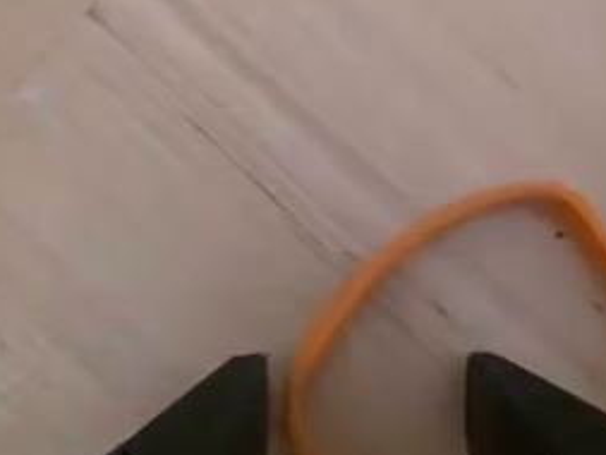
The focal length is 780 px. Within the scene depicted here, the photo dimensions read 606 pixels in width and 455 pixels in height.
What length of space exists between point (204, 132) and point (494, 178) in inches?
1.58

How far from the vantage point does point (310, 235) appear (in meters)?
0.106

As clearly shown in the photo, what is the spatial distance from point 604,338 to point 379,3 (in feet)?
0.181

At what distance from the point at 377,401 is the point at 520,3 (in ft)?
0.192

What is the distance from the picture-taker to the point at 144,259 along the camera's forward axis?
0.106 meters

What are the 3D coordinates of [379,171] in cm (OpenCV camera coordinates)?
(1.0, -0.8, 10.7)

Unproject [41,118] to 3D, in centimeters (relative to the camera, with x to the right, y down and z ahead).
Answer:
(-3.6, -1.5, 10.9)

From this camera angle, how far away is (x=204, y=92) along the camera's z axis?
10.9 cm

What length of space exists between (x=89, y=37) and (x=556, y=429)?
80mm

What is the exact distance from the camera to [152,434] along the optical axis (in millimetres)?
78

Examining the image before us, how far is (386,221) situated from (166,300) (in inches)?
1.25

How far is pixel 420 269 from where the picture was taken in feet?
0.344

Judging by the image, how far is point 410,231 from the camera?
105mm

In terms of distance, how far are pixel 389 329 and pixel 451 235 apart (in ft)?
0.050

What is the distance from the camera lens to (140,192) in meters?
0.107

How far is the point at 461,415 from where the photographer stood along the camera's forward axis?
0.102 meters

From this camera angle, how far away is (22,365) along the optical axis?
104 millimetres

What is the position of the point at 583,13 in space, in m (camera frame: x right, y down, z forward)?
(0.039, -0.030, 0.109)
